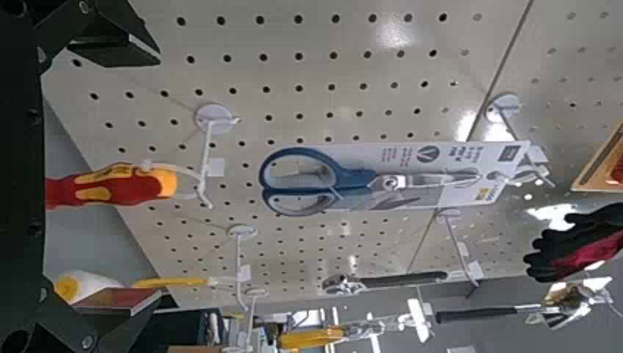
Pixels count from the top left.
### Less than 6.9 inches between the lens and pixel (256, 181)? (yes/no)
no

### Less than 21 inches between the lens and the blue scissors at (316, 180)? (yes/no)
yes

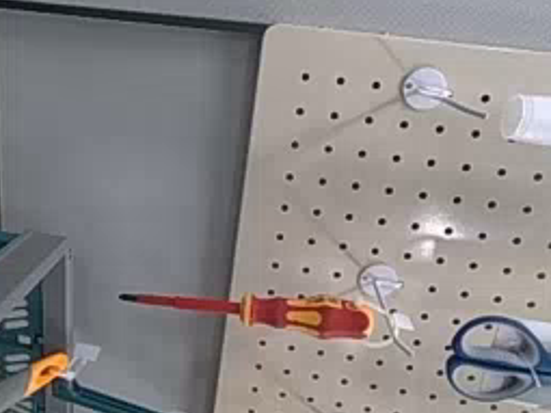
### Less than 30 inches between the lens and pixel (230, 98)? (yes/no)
yes

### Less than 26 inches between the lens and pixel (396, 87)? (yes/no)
yes

